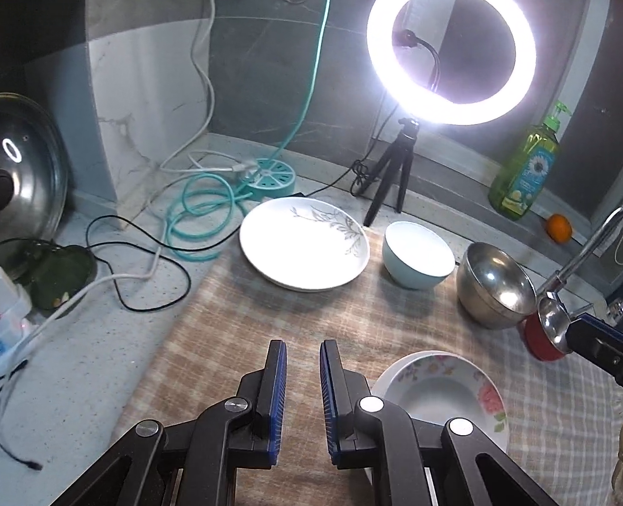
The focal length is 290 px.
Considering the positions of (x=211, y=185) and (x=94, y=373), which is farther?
(x=211, y=185)

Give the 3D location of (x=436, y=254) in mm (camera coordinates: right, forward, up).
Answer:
(178, 389, 0)

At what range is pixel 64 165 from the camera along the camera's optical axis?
36.5 cm

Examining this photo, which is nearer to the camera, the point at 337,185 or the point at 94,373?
the point at 94,373

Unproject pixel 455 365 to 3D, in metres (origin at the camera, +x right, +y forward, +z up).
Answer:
(0.171, 0.296, -0.129)

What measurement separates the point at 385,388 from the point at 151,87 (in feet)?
1.805

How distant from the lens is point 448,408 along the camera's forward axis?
0.286 meters

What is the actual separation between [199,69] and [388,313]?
562mm

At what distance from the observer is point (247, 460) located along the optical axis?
0.205ft

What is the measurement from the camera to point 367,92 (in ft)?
1.537

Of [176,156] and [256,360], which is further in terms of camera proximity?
[176,156]

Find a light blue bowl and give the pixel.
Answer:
(418, 254)

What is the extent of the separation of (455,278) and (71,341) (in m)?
0.591

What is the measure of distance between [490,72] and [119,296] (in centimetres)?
67.1

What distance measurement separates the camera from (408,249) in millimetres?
384

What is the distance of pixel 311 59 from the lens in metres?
0.450

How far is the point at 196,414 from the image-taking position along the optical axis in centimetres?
24.8

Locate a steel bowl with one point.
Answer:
(494, 290)

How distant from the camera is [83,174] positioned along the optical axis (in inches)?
15.14
